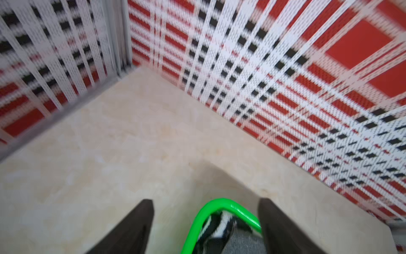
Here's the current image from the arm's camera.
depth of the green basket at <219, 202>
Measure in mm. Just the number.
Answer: 281
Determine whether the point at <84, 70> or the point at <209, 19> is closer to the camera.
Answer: point at <209, 19>
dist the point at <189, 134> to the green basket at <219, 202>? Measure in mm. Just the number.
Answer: 215
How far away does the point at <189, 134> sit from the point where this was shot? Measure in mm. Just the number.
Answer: 446
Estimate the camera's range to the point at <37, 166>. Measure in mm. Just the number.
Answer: 284
